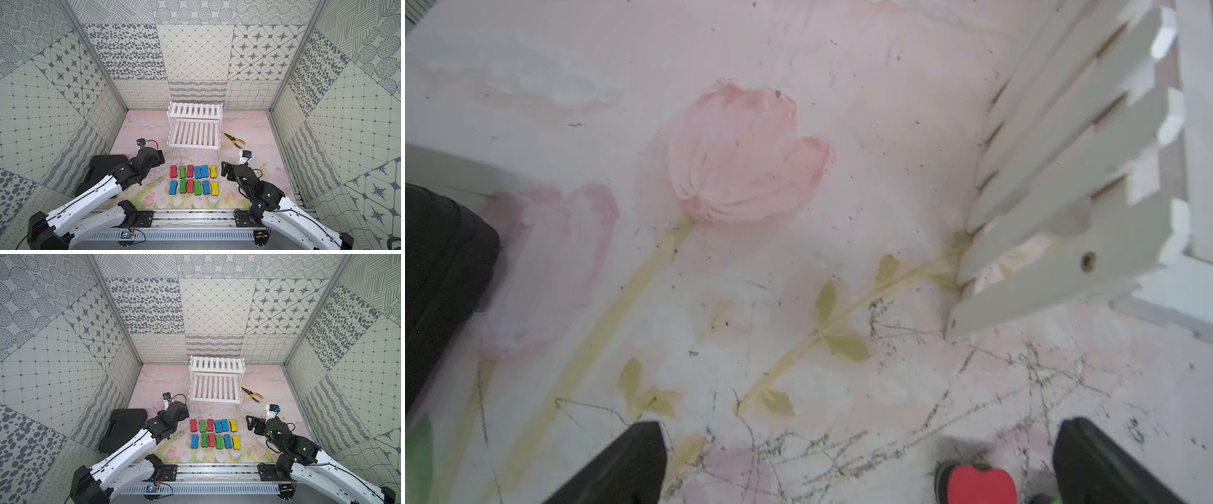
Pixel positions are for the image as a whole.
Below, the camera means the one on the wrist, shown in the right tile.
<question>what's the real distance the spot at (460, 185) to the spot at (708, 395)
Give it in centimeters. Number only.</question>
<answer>19.6</answer>
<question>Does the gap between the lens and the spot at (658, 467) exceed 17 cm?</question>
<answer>No.</answer>
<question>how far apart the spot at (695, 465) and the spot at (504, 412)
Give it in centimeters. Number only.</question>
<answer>10.2</answer>
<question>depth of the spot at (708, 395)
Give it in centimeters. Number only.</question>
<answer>24.8</answer>
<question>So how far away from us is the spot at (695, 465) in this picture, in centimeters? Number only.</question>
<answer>23.8</answer>
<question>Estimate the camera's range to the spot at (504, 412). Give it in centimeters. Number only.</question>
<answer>24.5</answer>
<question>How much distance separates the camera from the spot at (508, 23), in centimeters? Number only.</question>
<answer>31.8</answer>
